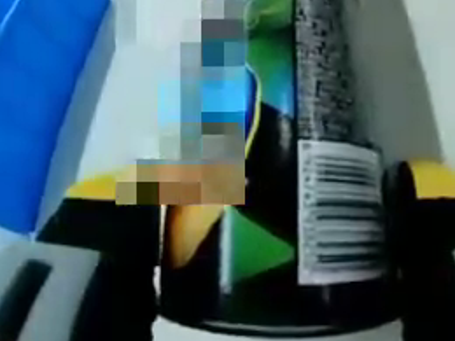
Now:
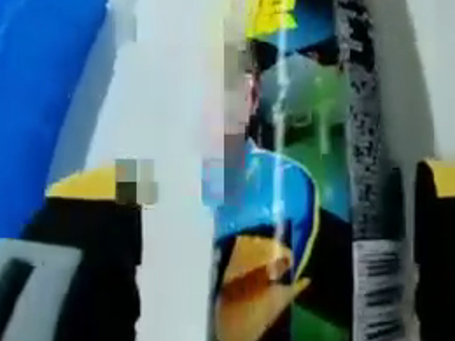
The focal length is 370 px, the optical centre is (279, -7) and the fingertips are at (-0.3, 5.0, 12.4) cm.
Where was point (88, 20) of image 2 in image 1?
[91, 12]
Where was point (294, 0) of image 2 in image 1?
out of view
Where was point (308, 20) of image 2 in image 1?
out of view
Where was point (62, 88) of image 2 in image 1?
[65, 75]
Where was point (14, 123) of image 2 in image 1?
[17, 105]
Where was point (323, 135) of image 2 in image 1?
[273, 36]
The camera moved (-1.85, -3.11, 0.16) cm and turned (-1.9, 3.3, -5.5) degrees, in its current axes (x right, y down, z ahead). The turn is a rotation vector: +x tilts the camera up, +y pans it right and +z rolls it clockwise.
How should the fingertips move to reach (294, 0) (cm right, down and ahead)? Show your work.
Match in image 1: out of view, so can't triangulate
Depth by eye ≈ 13.7 cm
Right of the camera = (x - centre x) · depth / focal length = (294 - 279) · 13.7 / 370 = 0.6 cm
Down from the camera = (y - centre y) · depth / focal length = (0 - (-7)) · 13.7 / 370 = 0.3 cm
Offset = (right, down, depth) - fingertips = (0.6, 0.3, 13.7) - (-0.3, 5.0, 12.4) = (0.9, -4.7, 1.3) cm
Would the fingertips close on that exact spot? no
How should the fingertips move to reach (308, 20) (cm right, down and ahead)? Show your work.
Match in image 1: out of view, so can't triangulate
Depth by eye ≈ 13.1 cm
Right of the camera = (x - centre x) · depth / focal length = (308 - 279) · 13.1 / 370 = 1.0 cm
Down from the camera = (y - centre y) · depth / focal length = (20 - (-7)) · 13.1 / 370 = 1.0 cm
Offset = (right, down, depth) - fingertips = (1.0, 1.0, 13.1) - (-0.3, 5.0, 12.4) = (1.3, -4.0, 0.7) cm
Would the fingertips close on that exact spot? no
